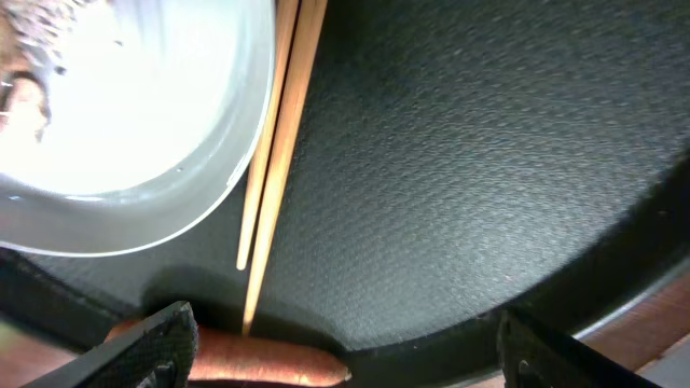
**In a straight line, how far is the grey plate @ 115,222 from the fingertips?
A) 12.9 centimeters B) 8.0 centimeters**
A

